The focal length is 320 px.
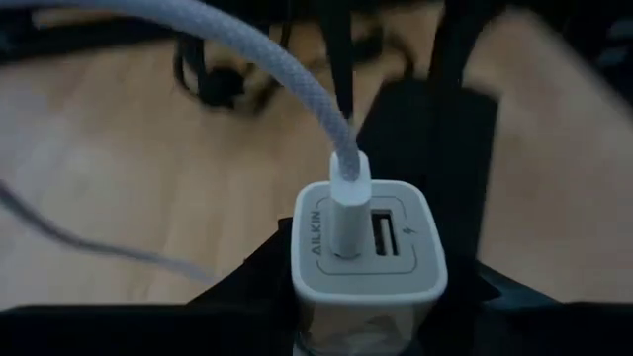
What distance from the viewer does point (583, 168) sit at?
0.760 feet

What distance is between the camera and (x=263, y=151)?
11.15 inches

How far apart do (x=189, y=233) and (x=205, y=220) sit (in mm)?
15

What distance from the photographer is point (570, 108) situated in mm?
269

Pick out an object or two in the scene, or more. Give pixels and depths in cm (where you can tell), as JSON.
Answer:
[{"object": "small white cube adapter", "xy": [366, 246], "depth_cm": 7.4}, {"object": "USB cable", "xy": [276, 61]}]

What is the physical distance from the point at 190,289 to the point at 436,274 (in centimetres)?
19.1

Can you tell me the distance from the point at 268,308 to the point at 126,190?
0.890ft

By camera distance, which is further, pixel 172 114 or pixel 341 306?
pixel 172 114

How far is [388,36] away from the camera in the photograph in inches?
14.77

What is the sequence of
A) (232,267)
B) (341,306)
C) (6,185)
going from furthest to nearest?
(6,185)
(232,267)
(341,306)

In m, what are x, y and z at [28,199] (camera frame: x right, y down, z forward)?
(-0.263, 0.017, 0.286)

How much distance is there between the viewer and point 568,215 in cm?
21.2

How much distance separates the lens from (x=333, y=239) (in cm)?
7.2

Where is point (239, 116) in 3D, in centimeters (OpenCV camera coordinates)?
(-7.9, -6.4, 31.8)

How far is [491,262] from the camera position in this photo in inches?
7.87

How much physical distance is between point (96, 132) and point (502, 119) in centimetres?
39.6

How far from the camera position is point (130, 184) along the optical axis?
28.0 cm

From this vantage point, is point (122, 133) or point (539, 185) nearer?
point (539, 185)
